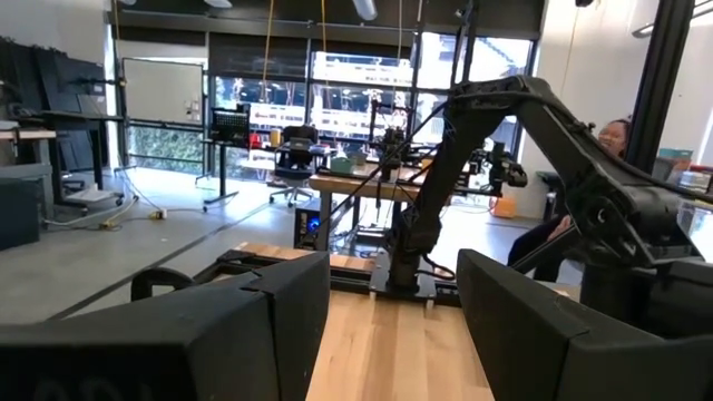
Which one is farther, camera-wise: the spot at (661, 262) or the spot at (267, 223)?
the spot at (267, 223)
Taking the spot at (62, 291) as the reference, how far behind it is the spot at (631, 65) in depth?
about 164 cm
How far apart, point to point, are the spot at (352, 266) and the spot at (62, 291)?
about 222 cm
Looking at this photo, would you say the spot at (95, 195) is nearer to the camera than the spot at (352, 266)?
no
